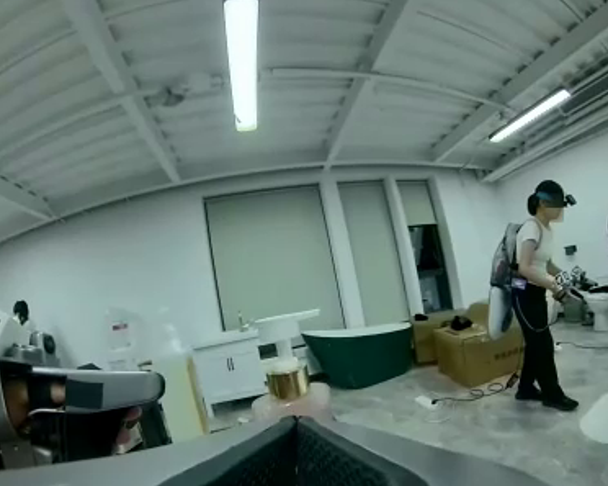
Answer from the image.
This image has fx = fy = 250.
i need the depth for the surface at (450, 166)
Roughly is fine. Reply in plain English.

The camera is 3.7 m from the surface at (450, 166).

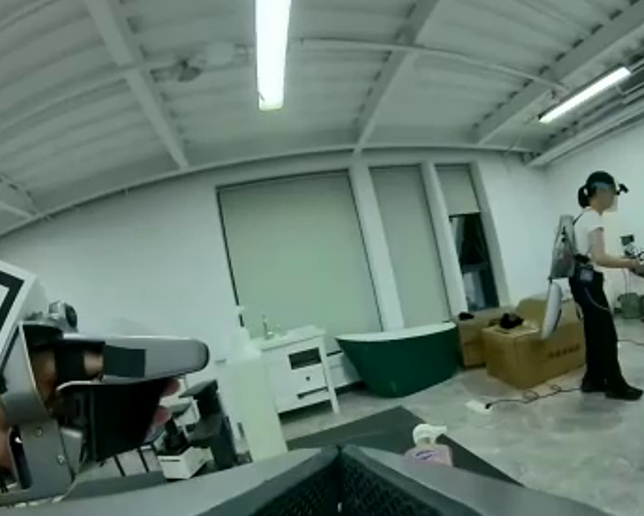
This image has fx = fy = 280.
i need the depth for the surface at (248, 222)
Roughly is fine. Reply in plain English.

The camera is 3.2 m from the surface at (248, 222).

